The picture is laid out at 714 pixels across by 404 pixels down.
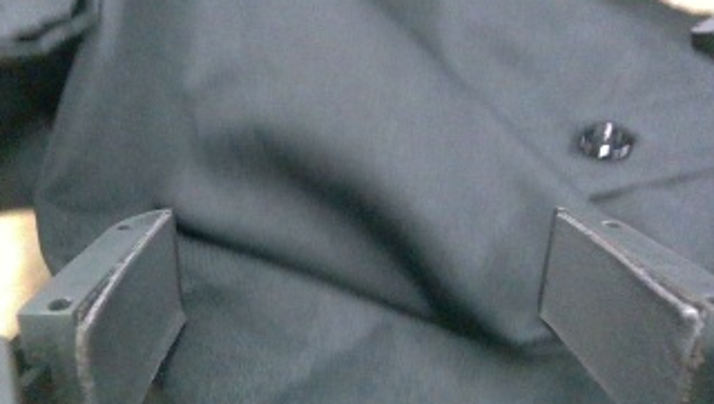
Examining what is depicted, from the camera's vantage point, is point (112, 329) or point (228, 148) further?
point (228, 148)

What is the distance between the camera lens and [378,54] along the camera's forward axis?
12.7 cm

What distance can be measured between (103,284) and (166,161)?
5.3cm

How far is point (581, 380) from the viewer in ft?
0.343

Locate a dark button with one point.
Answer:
(608, 139)

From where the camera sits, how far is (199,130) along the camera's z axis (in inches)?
4.54

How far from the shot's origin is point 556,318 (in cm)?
9.6

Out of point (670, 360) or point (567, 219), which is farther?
point (567, 219)

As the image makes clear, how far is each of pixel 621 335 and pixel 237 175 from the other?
0.084 meters

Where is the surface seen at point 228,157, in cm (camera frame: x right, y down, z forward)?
(-3.1, -1.1, 11.5)

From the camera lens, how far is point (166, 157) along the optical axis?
0.377ft

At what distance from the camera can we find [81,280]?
67 mm

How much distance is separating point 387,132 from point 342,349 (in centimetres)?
5.1

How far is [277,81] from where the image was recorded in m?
0.116

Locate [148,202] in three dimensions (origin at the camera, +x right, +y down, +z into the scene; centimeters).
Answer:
(-5.1, 0.0, 11.4)

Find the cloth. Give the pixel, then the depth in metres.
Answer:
(344,215), 0.116 metres

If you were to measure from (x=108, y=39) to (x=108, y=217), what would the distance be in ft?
0.149

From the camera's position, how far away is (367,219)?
115 millimetres
